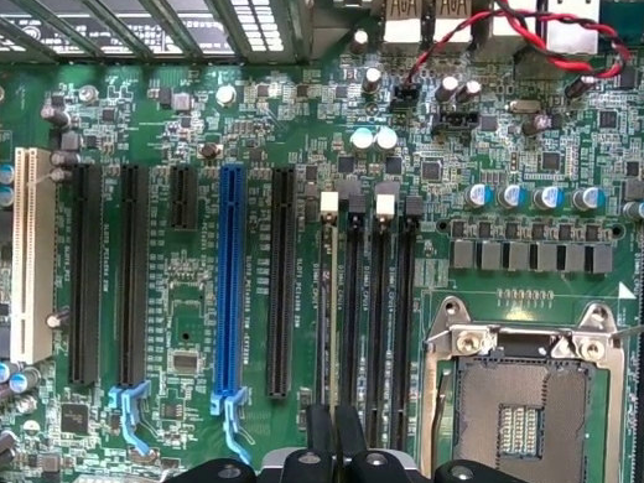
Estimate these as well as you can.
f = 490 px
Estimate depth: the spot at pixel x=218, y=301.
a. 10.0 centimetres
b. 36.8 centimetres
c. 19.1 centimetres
c
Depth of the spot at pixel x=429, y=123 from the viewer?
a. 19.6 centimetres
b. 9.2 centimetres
a
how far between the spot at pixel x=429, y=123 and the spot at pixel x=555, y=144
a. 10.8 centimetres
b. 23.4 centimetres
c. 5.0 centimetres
c
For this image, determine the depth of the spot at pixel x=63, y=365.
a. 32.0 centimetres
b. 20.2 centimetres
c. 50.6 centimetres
b
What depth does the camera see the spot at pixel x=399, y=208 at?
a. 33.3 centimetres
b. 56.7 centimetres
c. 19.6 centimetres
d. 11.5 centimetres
c
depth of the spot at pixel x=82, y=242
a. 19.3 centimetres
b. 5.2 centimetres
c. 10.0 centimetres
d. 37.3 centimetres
a
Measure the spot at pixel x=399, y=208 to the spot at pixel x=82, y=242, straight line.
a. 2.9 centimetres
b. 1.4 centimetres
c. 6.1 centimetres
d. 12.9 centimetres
d
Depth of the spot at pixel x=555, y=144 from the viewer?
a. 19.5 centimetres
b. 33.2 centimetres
a
